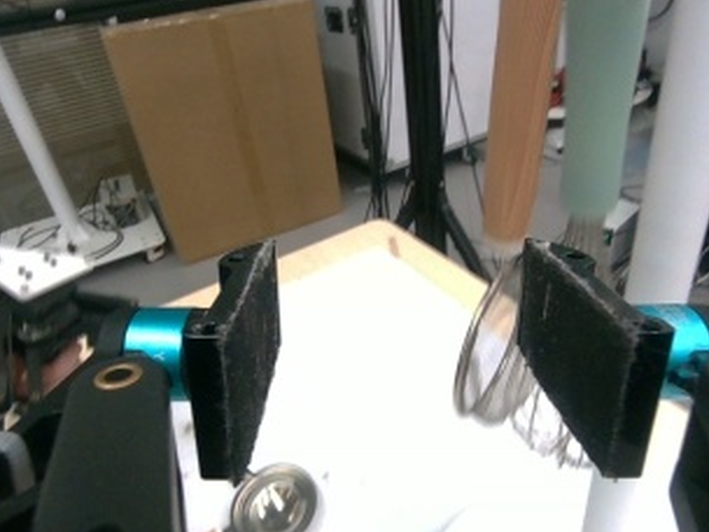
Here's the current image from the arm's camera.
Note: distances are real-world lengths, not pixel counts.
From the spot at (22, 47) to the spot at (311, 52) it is 1.2 meters.
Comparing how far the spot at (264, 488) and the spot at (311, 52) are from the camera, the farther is the spot at (311, 52).
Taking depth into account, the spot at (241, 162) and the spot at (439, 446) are 1.7 meters apart.
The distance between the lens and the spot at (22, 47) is 2.0 meters.
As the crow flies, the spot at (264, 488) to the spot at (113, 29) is 1.7 meters.
